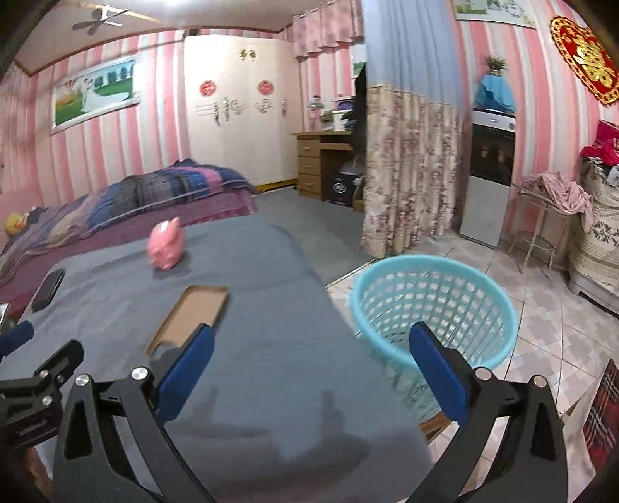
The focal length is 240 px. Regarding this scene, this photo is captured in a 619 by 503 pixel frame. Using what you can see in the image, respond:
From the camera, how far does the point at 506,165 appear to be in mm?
1171

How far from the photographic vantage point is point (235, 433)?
158 mm

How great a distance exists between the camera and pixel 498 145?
1162 mm

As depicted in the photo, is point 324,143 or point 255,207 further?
point 324,143

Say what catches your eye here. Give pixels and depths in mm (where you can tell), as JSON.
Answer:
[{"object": "light blue mesh basket", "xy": [435, 309]}, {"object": "phone case", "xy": [191, 313], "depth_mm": 293}]

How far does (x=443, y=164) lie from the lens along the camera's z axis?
128.8 centimetres

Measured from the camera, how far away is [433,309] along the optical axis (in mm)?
408

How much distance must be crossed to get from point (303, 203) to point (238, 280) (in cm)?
216.3

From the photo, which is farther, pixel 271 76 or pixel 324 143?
pixel 271 76

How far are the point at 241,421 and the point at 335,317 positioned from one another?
0.560 ft

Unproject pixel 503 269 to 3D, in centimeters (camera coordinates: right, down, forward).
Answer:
(127.9, 9.9, 119.4)

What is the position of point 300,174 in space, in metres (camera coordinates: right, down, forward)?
(-0.117, -0.905, 2.620)

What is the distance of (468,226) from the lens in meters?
1.554

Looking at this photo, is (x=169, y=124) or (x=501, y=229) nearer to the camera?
(x=501, y=229)

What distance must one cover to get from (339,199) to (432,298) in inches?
80.02

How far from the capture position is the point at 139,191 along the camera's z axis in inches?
42.11

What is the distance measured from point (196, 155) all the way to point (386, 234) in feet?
7.236

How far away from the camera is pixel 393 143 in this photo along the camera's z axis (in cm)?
101.0
